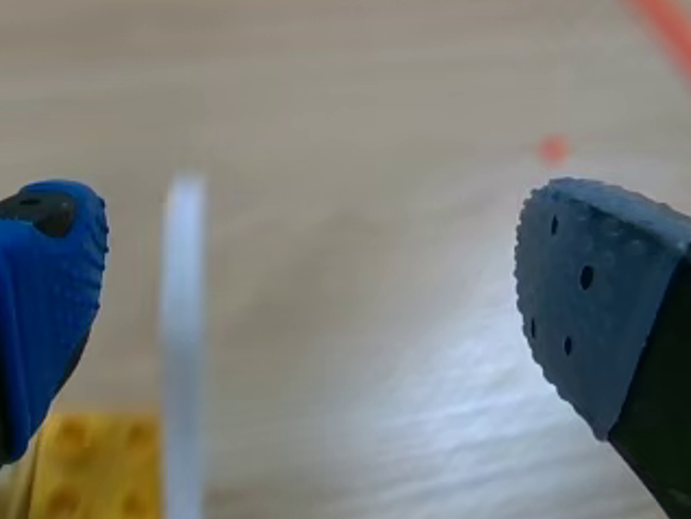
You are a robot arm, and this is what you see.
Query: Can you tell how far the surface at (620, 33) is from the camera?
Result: Close to 13.8 in.
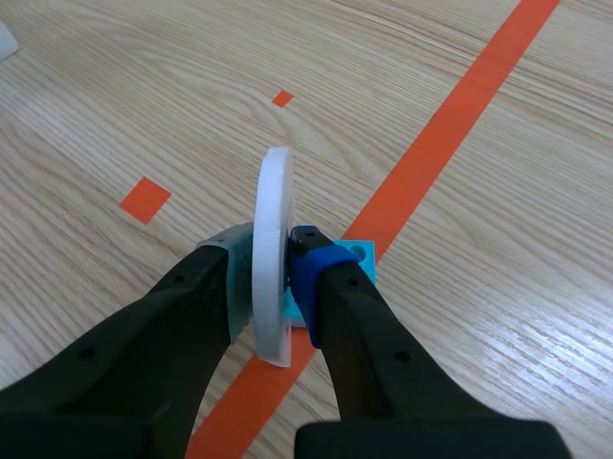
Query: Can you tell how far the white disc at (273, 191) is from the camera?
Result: Close to 3.8 in.
